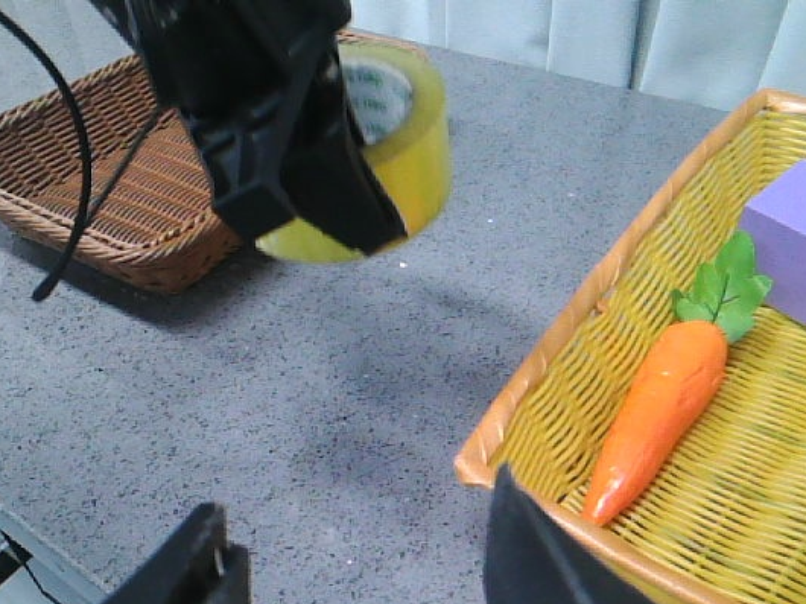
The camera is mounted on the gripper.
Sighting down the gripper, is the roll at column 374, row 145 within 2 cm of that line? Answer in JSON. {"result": false}
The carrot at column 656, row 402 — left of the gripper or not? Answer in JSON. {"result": false}
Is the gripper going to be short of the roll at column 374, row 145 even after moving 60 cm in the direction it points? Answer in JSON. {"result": false}
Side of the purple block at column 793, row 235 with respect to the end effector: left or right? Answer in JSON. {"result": "right"}
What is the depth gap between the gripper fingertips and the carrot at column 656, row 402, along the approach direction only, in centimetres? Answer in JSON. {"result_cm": 24}
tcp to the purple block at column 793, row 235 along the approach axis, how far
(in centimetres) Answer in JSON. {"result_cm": 32}
